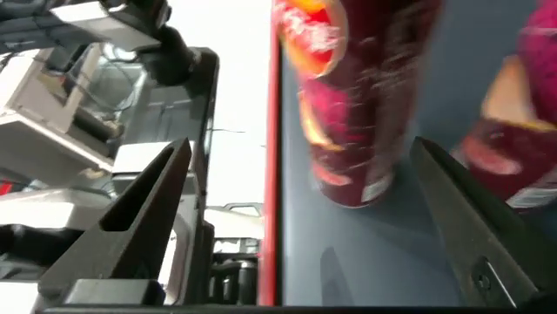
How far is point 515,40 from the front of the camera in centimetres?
25.4

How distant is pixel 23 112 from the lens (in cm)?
86.3

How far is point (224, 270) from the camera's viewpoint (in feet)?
3.15

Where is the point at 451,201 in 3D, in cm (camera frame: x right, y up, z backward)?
(5.8, -1.5, -9.5)

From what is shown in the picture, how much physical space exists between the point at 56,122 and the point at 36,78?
0.489ft

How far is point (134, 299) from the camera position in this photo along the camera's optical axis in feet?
0.20

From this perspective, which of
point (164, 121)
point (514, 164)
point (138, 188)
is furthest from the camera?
point (164, 121)

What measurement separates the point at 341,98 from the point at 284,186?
0.15m

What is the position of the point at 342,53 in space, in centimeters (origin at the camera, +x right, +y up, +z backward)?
(2.2, 3.4, -9.4)

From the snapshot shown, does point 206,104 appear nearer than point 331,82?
No

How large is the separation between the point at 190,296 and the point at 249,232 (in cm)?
58.9

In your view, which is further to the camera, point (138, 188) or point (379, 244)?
point (379, 244)

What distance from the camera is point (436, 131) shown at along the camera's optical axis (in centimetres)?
23.3

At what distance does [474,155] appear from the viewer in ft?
0.59

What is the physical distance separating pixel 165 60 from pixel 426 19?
0.46 meters

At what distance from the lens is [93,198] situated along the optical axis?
437mm

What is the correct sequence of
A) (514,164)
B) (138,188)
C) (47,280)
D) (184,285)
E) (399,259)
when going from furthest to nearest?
1. (184,285)
2. (399,259)
3. (514,164)
4. (138,188)
5. (47,280)

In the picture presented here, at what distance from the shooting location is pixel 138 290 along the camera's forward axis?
0.06m

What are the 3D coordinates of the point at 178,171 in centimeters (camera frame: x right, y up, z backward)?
(-3.9, -0.6, -11.4)

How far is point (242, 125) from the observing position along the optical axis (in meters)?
1.47

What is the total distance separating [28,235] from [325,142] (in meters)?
0.34

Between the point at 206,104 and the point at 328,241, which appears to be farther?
the point at 206,104

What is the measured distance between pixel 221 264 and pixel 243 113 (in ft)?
2.60
